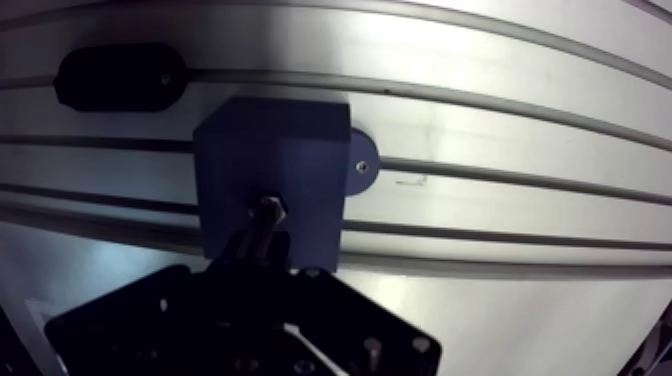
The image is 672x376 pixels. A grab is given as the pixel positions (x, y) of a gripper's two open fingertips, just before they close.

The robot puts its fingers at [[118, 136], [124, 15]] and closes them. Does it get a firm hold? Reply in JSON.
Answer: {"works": true}

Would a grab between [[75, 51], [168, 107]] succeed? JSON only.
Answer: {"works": false, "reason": "too_narrow"}

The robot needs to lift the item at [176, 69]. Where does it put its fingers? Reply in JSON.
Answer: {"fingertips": [[115, 119], [123, 34]]}

